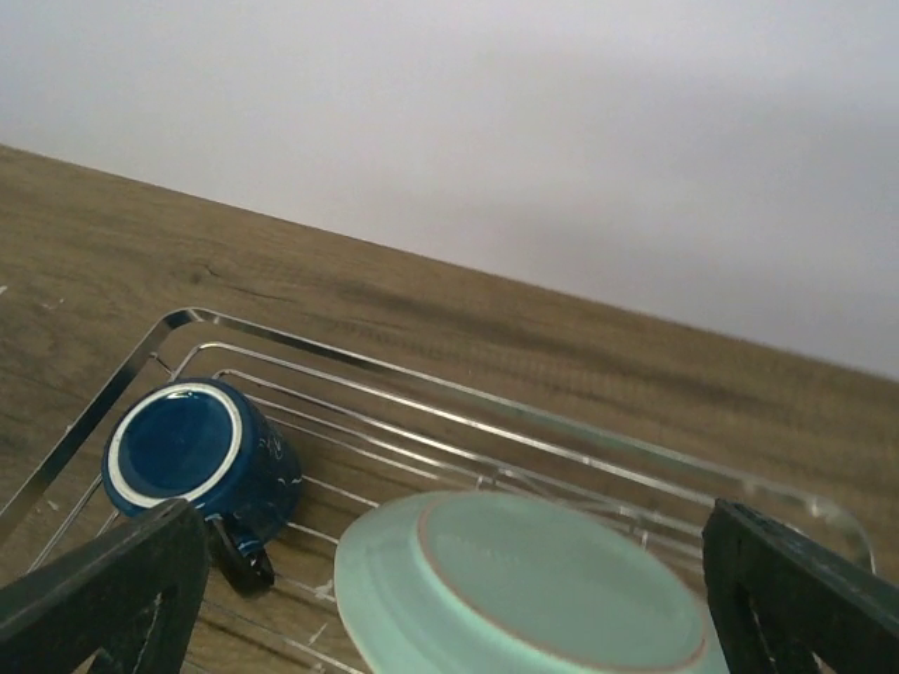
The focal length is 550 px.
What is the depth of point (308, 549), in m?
0.365
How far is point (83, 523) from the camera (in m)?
0.379
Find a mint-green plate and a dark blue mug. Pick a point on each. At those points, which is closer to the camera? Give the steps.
Mint-green plate: at (457, 582), depth ≈ 21.3 cm
Dark blue mug: at (191, 441), depth ≈ 29.3 cm
Comparison: 21.3 < 29.3
Answer: mint-green plate
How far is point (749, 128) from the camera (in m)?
0.315
